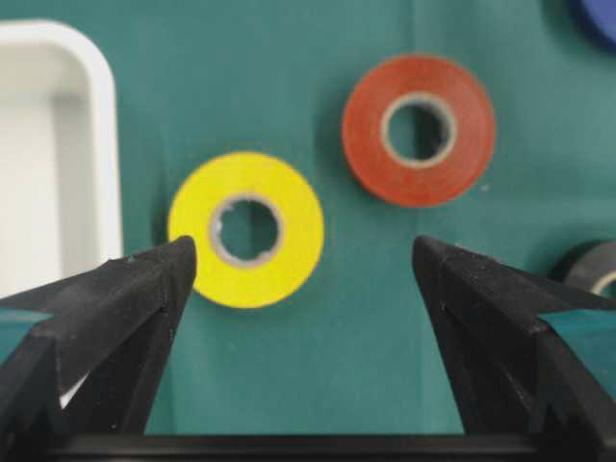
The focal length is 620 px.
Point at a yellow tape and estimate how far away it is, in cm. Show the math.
Location: (232, 177)
Opposite edges: (213, 159), (283, 297)
Apparent span = sqrt((283 - 213)^2 + (297 - 159)^2) = 155 px
Actual span: about 7.8 cm
Distance = focal length * actual span / apparent span = 620 * 7.8 / 155 = 31.2 cm
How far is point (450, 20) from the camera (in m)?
0.332
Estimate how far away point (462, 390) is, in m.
0.132
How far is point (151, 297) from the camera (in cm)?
13.4
